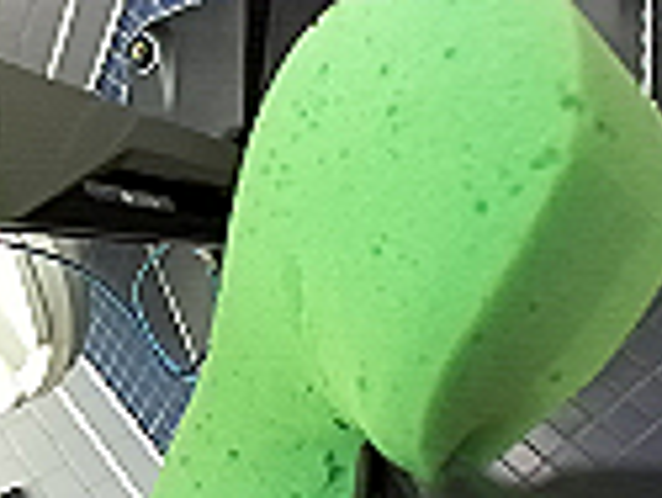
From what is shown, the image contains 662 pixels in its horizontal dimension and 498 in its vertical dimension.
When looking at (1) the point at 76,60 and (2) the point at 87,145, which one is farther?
(1) the point at 76,60

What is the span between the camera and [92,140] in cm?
26.3

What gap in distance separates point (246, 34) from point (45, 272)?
445mm

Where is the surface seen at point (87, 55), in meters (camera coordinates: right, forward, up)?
(-0.585, 1.090, 0.464)

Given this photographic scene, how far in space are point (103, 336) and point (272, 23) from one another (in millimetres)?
954

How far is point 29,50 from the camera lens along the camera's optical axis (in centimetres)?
104.8

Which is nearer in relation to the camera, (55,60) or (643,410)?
(643,410)

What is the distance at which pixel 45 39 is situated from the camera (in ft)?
3.495

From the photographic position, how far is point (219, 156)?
357mm

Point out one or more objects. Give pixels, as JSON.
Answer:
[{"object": "sponge", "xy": [452, 225]}]

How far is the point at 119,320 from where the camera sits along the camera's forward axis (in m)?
1.162

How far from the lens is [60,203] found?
252 mm

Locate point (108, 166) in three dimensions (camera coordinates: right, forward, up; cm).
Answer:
(-13.7, 28.0, 5.0)

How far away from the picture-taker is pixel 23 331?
816mm

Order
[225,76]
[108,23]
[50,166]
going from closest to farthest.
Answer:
[50,166] < [225,76] < [108,23]

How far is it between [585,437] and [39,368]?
2.635ft

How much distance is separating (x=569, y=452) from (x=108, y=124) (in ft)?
2.346

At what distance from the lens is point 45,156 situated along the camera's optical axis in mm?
239
